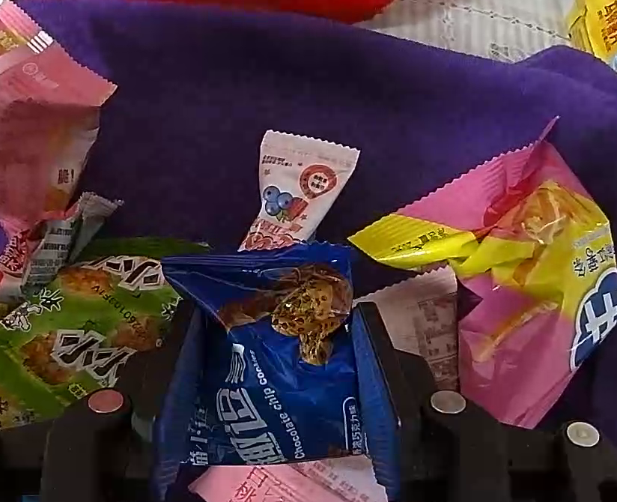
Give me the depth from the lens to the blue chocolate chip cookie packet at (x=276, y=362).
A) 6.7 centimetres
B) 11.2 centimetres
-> B
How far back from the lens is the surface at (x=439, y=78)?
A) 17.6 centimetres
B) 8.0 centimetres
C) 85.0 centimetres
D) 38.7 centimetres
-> A
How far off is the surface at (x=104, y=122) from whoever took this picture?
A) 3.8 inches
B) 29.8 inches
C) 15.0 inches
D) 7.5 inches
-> D
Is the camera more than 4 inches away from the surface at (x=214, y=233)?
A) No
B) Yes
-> B
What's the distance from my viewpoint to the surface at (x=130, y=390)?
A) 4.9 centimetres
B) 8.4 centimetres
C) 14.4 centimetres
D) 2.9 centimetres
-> B
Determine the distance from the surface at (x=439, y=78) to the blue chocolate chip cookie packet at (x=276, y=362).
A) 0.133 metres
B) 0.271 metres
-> A
